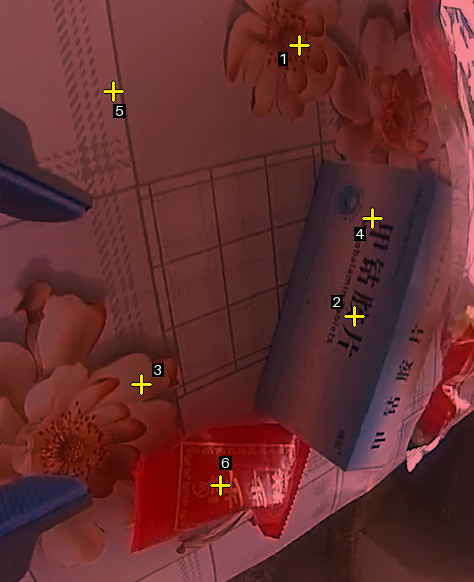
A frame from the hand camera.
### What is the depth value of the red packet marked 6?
Approx. 23.2 centimeters.

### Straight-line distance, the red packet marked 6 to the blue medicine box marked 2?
Approx. 9.5 centimeters.

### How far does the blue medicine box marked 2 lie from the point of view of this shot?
Approx. 23.3 centimeters.

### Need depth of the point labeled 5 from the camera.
Approx. 19.4 centimeters.

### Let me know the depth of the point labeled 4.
Approx. 23.1 centimeters.

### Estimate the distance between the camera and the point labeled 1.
Approx. 23.6 centimeters.

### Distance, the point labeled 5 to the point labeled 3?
Approx. 12.5 centimeters.

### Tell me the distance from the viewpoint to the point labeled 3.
Approx. 23.8 centimeters.

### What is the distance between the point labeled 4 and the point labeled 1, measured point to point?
Approx. 8.7 centimeters.

